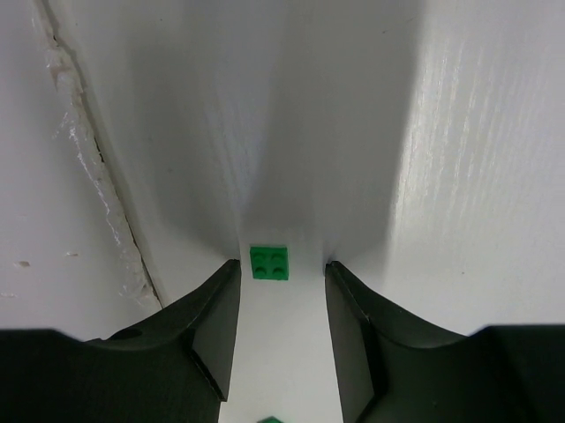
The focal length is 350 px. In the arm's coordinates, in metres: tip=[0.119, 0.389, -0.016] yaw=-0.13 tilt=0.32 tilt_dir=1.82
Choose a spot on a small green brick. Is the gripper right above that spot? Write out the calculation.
Small green brick: pixel (269, 260)
Going straight down, the gripper lands at: (282, 266)
Gap right in the picture: about -0.005 m
Gap up in the picture: about 0.003 m
Picture right, in the arm's axes = (cos(yaw), sin(yaw)) = (cos(-0.13), sin(-0.13)) = (0.992, -0.130)
Picture up, in the arm's axes = (-sin(yaw), cos(yaw)) = (0.130, 0.992)
Move = gap right * picture right + gap up * picture up = -0.005 * (0.992, -0.130) + 0.003 * (0.130, 0.992) = (-0.005, 0.004) m
New position = tip + move = (0.119, 0.389) + (-0.005, 0.004) = (0.114, 0.393) m
Length of the move = sqrt((-0.005)^2 + 0.004^2) = 0.006 m
Lined up (within 0.02 m)? 0.006 < 0.02, so yes
